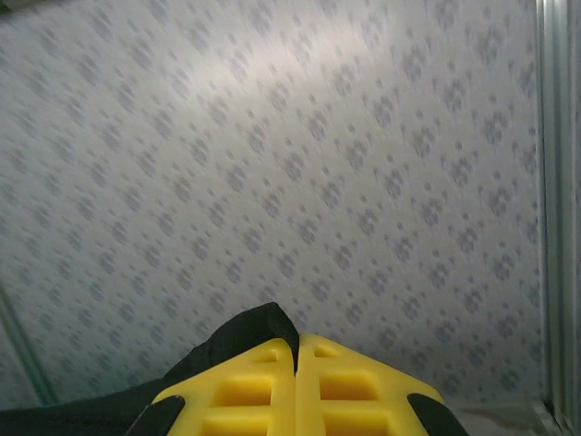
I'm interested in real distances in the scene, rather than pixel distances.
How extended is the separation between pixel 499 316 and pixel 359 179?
38.5 cm

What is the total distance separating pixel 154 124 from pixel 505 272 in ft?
2.37

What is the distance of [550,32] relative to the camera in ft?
1.75

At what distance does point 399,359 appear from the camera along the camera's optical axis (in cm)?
76.2

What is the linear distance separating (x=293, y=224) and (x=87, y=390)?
28.99 inches

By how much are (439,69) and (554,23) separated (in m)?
0.16

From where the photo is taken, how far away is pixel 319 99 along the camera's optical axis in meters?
0.63

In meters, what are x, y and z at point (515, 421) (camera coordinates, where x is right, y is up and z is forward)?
(0.433, -0.391, 0.685)

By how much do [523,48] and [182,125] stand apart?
0.59 metres

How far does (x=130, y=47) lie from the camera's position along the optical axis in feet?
2.15

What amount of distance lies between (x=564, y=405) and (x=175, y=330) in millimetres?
822

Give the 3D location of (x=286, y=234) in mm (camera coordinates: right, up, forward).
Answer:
(-7, -32, 717)

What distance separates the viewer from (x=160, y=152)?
70.8 centimetres

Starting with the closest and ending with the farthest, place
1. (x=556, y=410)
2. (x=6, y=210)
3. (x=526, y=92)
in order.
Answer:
(x=526, y=92) → (x=556, y=410) → (x=6, y=210)

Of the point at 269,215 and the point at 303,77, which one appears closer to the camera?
the point at 303,77

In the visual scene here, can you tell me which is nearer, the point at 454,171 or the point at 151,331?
the point at 454,171

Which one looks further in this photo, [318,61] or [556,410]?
[556,410]

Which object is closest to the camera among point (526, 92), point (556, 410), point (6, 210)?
point (526, 92)

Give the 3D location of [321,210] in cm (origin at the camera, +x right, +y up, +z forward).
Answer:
(6.0, 1.5, 69.1)

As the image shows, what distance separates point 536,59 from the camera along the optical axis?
56.0 cm

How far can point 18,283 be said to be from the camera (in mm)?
868

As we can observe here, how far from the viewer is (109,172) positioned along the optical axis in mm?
739

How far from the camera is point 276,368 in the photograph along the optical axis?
73 mm
